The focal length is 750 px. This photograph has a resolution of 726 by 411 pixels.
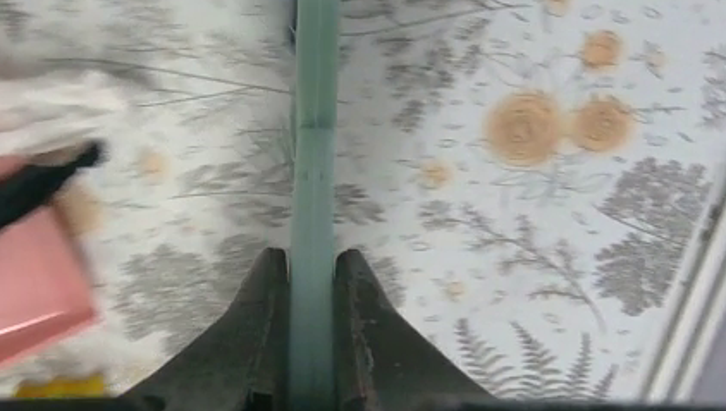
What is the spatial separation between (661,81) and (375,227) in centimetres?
16.6

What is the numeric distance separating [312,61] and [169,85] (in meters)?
0.256

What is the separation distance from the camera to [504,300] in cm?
41.9

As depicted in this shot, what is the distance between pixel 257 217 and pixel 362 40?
106 millimetres

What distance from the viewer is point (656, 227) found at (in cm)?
41.7

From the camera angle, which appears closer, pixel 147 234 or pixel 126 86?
pixel 126 86

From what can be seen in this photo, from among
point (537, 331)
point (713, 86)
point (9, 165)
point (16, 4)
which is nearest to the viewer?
point (16, 4)

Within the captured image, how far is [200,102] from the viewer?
36.6 cm

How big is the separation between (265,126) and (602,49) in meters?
0.176

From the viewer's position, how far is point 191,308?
0.399 m

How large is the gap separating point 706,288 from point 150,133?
0.323 meters

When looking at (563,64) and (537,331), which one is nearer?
(563,64)

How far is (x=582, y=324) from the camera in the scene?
1.409 feet

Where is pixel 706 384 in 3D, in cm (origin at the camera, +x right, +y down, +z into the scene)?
(20.9, 10.9, 47.3)

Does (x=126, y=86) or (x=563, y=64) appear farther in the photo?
(x=563, y=64)

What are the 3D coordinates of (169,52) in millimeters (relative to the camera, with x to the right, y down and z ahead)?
(-95, -75, 357)

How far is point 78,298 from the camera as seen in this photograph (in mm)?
389

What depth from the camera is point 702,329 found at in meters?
0.454

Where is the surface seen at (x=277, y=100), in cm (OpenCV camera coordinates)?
(-4.3, -5.3, 37.1)

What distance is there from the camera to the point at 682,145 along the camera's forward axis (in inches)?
15.90

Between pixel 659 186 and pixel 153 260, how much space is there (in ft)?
0.896

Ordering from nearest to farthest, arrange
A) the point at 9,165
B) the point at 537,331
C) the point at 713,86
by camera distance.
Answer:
1. the point at 9,165
2. the point at 713,86
3. the point at 537,331

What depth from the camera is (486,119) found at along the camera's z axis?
38.7cm
